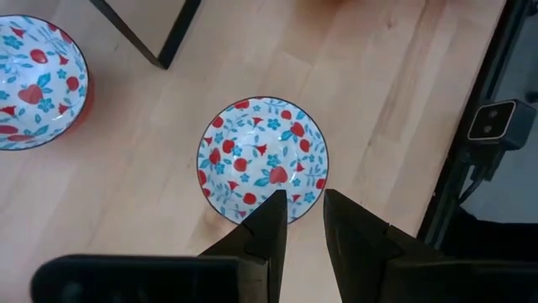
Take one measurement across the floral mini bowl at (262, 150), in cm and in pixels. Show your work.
Real size ≈ 12.0 cm
Opposite edges: (197, 161), (328, 159)
Size in pixels = √((328 − 197)² + (161 − 159)²) = 131 px
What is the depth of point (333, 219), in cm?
8.3
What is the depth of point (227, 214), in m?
0.246
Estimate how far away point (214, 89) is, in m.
0.305
